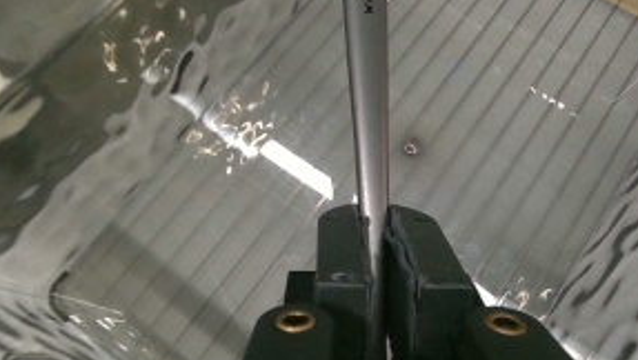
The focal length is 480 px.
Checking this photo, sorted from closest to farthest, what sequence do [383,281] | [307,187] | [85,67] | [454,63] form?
[383,281], [85,67], [307,187], [454,63]

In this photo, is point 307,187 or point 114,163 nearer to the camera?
point 114,163

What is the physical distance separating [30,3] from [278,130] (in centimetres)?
8.9

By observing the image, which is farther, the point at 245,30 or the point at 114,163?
the point at 245,30

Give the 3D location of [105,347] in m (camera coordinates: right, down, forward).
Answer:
(-0.072, 0.057, 0.160)

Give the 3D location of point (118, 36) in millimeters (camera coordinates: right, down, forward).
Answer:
(-54, -38, 132)

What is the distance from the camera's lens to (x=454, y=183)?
18.3 cm

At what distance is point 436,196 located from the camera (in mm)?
181

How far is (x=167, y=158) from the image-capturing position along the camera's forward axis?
185 millimetres

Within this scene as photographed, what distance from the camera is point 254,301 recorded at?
0.17m

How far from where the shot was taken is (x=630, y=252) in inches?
5.65

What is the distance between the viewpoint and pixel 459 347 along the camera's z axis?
0.225ft

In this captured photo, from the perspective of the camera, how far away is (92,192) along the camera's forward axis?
16.0cm

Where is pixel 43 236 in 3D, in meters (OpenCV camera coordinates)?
(-0.087, 0.018, 0.151)

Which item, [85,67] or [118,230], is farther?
[118,230]

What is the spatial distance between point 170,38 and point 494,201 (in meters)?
0.13

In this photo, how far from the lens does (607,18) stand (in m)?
0.21

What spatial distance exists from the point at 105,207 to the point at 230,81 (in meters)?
0.07

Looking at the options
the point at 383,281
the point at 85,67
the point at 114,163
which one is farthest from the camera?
the point at 114,163

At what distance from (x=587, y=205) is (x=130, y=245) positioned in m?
0.17

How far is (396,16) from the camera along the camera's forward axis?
0.689 ft

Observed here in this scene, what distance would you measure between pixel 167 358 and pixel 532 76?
178mm

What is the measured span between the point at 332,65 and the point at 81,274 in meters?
0.12
